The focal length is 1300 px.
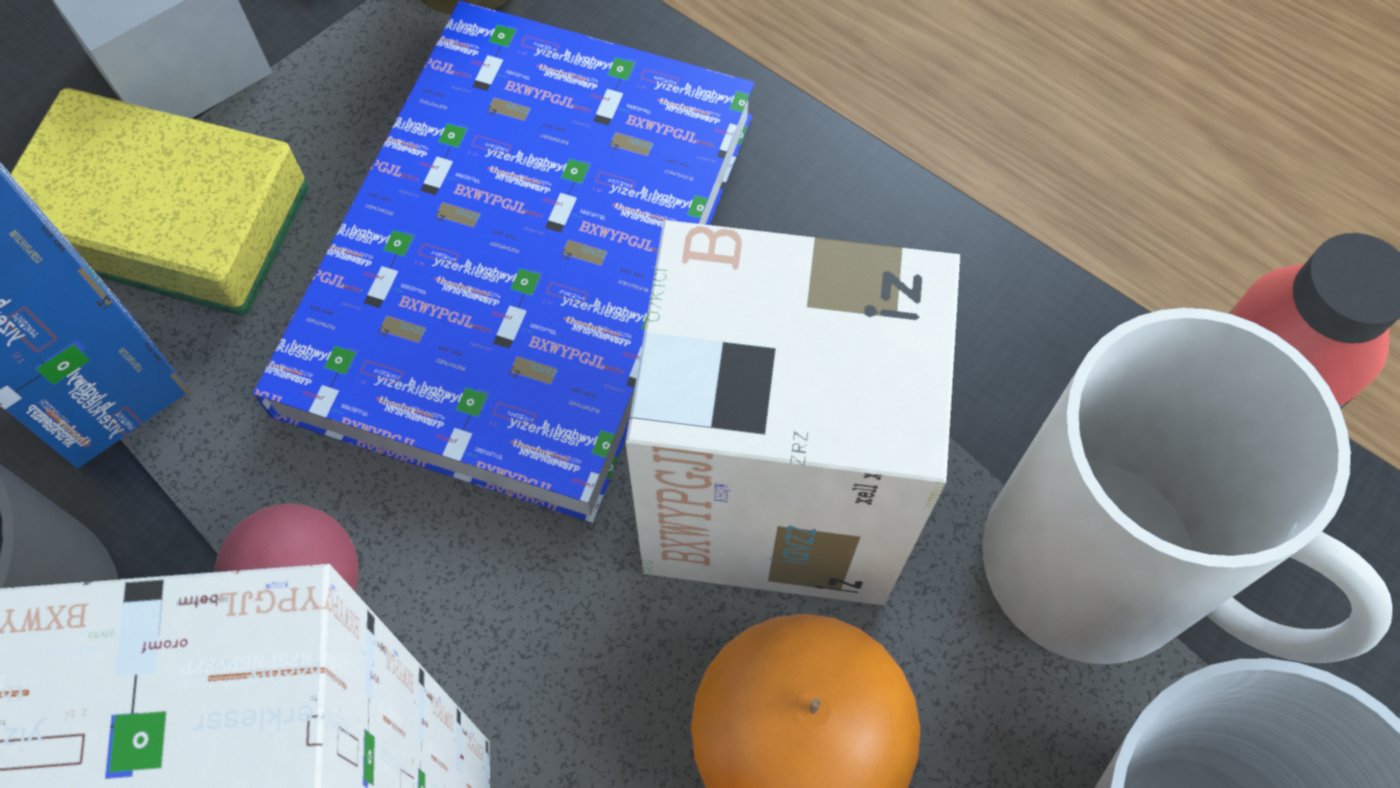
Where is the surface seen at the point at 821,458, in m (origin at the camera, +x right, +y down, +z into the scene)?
(0.031, 0.017, 0.335)

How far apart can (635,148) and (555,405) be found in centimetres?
11.0

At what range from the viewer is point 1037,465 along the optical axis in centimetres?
38.1

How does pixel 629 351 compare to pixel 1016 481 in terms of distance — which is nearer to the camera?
pixel 1016 481

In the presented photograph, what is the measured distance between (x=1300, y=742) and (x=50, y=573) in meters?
0.375

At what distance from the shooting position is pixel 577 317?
0.465 metres

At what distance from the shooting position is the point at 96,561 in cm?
43.5

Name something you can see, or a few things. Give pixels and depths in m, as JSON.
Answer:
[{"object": "mug", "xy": [1192, 477], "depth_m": 0.435}, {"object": "sponge", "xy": [163, 198], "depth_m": 0.477}]

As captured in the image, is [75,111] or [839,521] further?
[75,111]

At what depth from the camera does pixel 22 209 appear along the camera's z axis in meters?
0.361

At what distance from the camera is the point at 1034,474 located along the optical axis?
0.384 metres

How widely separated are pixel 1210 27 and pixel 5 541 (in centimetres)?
128.7

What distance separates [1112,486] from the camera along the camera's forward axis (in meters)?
0.459

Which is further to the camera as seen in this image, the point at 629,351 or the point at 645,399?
the point at 629,351

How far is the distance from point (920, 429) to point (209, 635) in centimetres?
18.2

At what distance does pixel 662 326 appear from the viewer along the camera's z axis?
0.351m

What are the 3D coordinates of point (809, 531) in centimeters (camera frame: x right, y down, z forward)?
(3.2, 4.1, 38.4)

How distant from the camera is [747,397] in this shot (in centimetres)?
34.2
